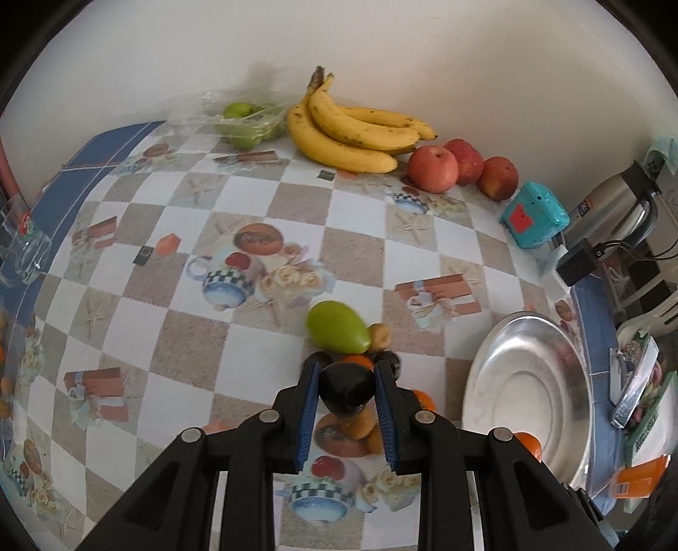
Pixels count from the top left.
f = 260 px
Before the grasp: does the matte green mango fit within a 5 inches grip aperture? Format: JSON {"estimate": true}
depth from camera for the small brown fruit
Report lengths in inches. Format: JSON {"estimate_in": 8.2}
How far are the bench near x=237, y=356 and the teal box near x=535, y=215 from each other (inches)? Format: JSON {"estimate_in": 16.2}
